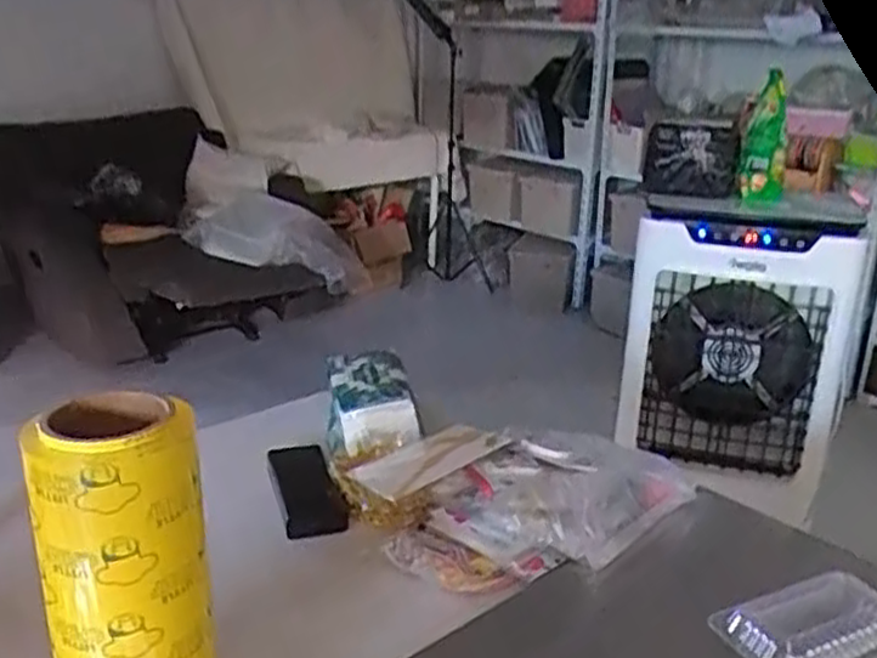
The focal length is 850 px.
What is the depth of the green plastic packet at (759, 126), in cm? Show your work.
Edge pixels: (771, 67), (758, 201)
Physical size ~ 26.1 cm
Size in pixels = sqrt((771 - 758)**2 + (201 - 67)**2) = 135 px
Distance = focal length * physical size / size in pixels = 850 * 26.1 / 135 = 164.3 cm
